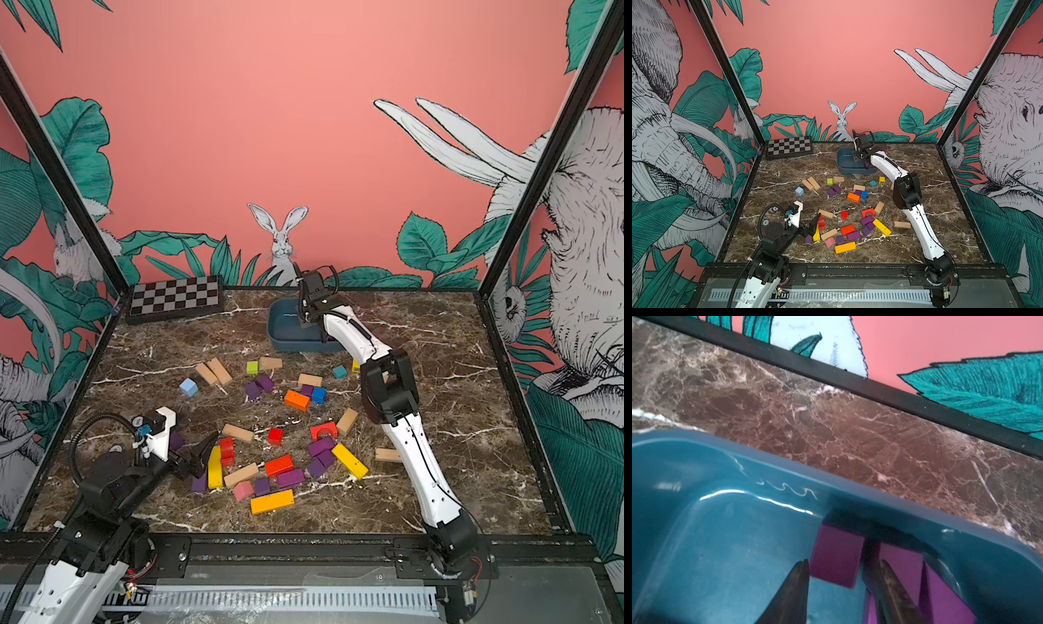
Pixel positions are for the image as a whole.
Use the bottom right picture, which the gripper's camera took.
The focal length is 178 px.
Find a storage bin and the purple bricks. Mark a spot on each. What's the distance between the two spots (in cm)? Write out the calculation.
Storage bin: at (697, 526), depth ≈ 12.9 cm
Purple bricks: at (836, 545), depth ≈ 10.8 cm
Gap in the image plane ≈ 10.1 cm
Depth gap = 12.9 - 10.8 = 2.1 cm
Total distance = √(gap in the image plane² + depth gap²) = √(10.1² + 2.1²) = 10.3 cm
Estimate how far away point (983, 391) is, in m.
0.180
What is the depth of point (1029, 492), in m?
0.166
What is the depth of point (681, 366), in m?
0.163
